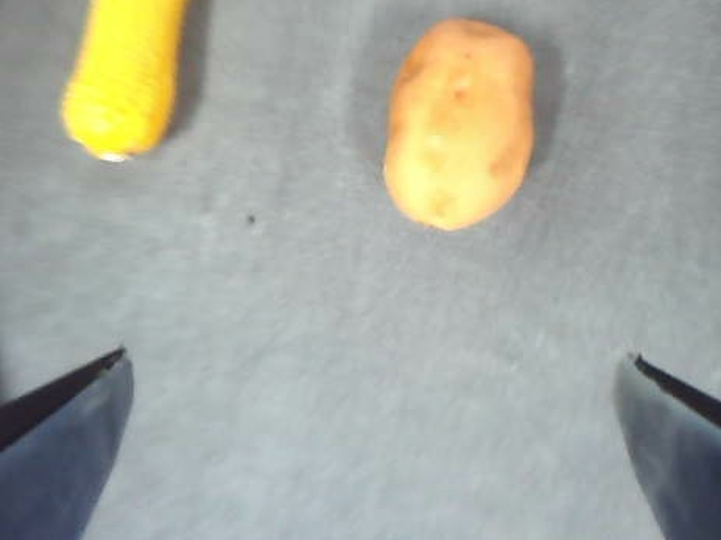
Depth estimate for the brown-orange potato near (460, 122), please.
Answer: 28.0 cm
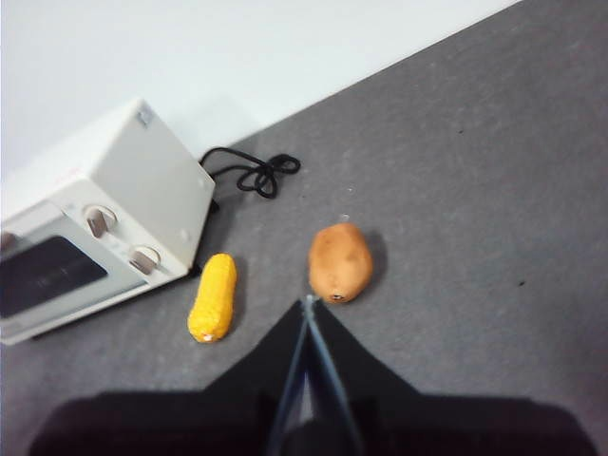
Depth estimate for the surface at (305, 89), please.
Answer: 80.2 cm
